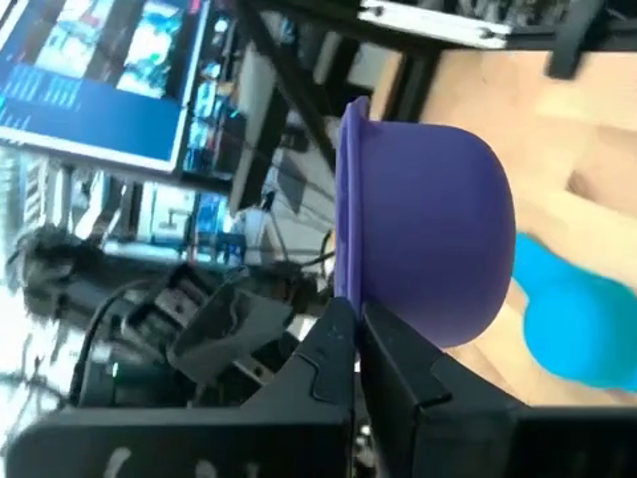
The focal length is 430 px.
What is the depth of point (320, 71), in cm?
76.3
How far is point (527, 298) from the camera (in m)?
0.312
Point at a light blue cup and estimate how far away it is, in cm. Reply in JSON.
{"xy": [580, 325], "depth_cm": 23.2}
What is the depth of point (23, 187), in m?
4.287
